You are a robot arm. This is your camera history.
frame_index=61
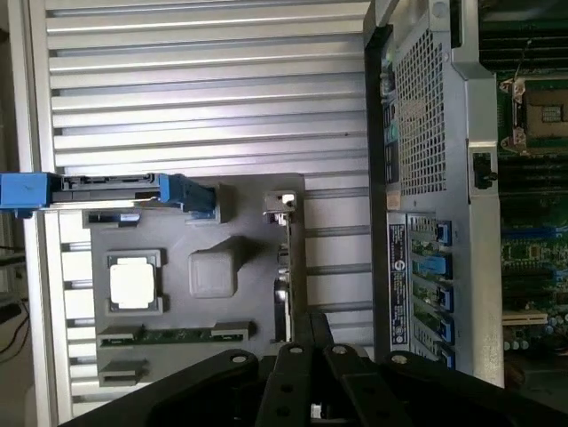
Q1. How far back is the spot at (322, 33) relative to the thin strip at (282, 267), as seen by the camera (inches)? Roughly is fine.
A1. 3

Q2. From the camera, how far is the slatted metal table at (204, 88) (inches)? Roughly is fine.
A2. 14

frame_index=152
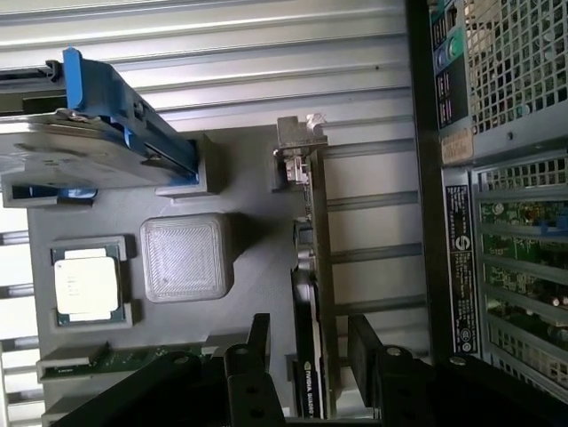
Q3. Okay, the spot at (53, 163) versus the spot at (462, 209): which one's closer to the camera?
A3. spot at (53, 163)

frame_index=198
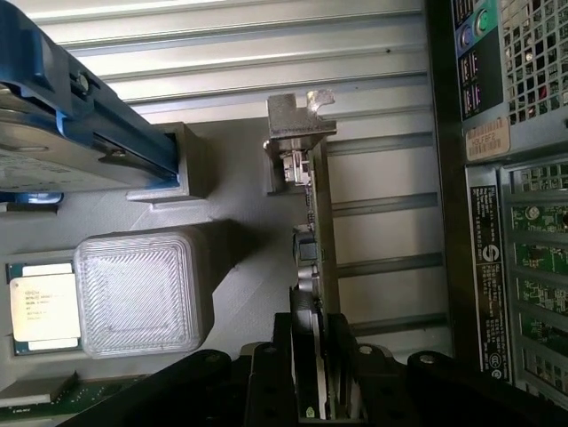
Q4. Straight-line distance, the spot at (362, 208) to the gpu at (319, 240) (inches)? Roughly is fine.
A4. 4

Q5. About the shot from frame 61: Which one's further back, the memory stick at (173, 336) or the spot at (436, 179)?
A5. memory stick at (173, 336)

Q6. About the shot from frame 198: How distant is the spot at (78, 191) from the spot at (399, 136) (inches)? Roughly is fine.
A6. 8

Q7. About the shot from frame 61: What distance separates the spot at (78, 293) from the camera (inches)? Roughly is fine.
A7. 14

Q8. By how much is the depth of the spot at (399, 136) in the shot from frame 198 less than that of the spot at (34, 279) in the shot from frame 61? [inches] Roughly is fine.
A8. 5

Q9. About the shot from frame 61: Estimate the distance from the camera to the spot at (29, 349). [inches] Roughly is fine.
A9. 52

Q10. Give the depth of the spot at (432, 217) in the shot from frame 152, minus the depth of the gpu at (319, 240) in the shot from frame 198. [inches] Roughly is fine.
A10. 4

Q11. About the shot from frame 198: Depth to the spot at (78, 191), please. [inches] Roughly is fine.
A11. 8

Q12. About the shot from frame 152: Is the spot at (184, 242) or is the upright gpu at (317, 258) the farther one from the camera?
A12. upright gpu at (317, 258)

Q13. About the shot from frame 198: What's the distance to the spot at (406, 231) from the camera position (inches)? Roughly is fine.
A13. 9

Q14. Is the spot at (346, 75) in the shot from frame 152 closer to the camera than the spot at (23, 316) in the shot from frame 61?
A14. Yep.

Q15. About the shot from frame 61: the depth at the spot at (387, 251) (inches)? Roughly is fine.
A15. 14

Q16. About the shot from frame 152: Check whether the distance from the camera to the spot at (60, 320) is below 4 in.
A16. Nope.

